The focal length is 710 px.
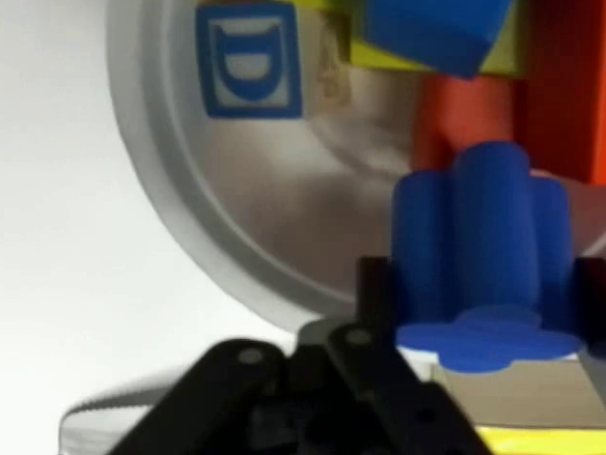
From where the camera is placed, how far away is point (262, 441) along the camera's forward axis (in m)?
0.116

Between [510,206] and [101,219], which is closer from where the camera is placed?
[510,206]

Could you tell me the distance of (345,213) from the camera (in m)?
0.214

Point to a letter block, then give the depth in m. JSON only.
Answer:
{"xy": [249, 60], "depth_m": 0.170}

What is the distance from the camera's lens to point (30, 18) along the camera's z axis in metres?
0.224

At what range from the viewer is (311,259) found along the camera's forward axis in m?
0.197

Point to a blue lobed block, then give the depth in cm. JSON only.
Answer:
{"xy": [492, 242], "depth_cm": 14.7}

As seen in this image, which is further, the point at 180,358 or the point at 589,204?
the point at 180,358

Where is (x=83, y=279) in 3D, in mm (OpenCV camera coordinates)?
(-77, 18, 256)

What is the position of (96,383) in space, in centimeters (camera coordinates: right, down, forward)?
(-7.7, 5.9, 27.1)

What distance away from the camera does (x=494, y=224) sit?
149 millimetres

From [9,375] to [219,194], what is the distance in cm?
13.7

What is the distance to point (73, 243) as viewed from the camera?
0.825 ft

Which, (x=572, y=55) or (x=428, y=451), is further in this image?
(x=572, y=55)

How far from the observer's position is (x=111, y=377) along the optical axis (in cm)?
27.0

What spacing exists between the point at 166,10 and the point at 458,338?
10.2cm

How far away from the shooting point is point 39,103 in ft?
0.767

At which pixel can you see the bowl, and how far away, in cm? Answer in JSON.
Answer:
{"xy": [165, 193], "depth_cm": 18.0}

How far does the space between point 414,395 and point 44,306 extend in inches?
7.63

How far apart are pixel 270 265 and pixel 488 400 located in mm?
96
